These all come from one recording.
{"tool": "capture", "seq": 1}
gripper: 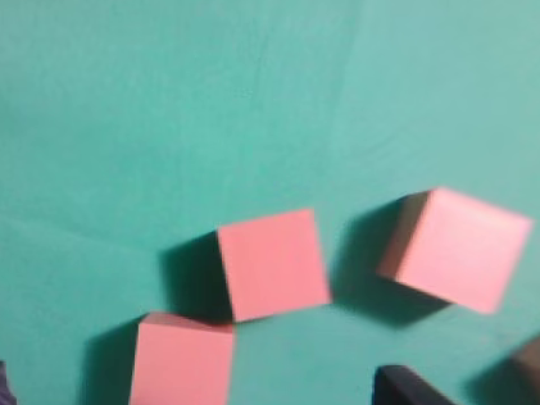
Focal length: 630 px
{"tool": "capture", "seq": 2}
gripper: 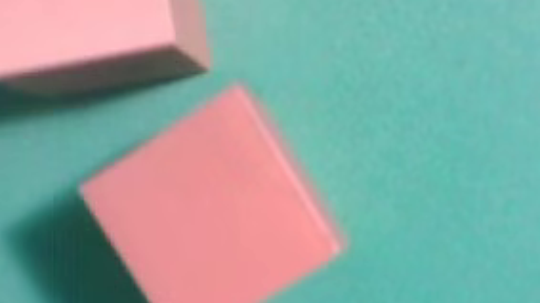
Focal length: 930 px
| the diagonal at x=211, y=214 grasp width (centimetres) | 3.1 |
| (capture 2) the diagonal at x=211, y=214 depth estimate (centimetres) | 14.3 |
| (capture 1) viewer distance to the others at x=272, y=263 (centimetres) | 19.9 |
